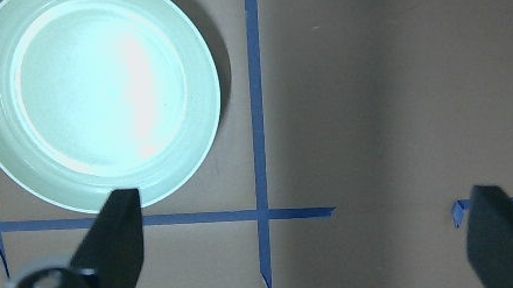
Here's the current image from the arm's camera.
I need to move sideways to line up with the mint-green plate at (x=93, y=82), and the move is 0.157 m to the left.
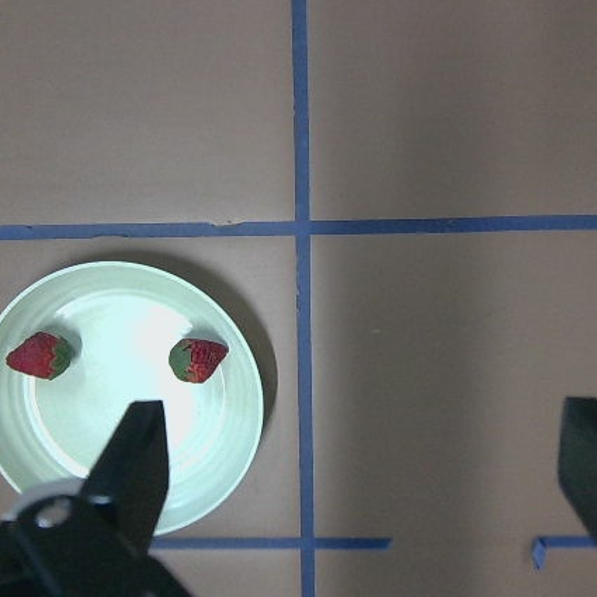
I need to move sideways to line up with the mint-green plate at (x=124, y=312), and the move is 0.150 m to the left.
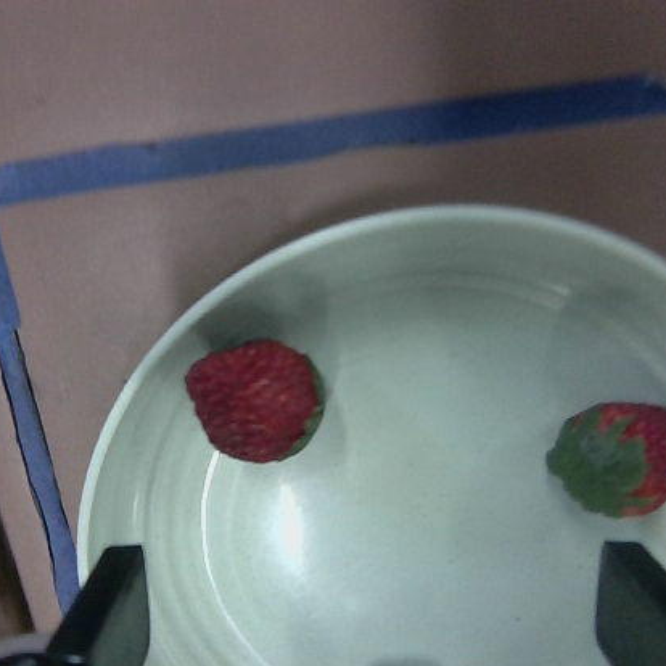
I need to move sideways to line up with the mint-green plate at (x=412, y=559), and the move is 0.016 m to the right.
